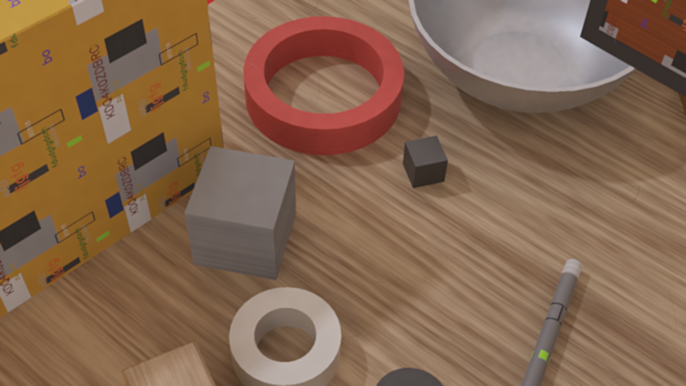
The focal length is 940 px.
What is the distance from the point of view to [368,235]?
54.7 cm

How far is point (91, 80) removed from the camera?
448 millimetres

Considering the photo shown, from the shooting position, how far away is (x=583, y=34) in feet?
1.56

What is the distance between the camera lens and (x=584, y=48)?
63.7cm

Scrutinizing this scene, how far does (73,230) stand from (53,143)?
0.07m

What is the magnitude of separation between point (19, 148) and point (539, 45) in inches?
14.14

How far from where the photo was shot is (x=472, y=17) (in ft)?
2.14

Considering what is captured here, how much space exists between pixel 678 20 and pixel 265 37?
0.28m

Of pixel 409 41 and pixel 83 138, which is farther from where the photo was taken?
pixel 409 41

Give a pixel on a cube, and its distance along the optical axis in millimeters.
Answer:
(425, 161), 556 millimeters

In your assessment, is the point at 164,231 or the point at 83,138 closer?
the point at 83,138

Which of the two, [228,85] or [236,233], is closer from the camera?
[236,233]

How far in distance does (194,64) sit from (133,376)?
163 millimetres

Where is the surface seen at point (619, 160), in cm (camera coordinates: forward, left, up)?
(58.7, -17.1, 2.0)

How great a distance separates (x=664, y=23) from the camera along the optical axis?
43.8 centimetres

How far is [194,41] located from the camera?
1.584ft

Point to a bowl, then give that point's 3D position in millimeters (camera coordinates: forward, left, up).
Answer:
(517, 52), at (640, -118, 95)

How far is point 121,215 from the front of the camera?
527 mm

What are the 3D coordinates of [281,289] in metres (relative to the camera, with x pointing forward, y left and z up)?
(0.500, 0.033, -0.051)
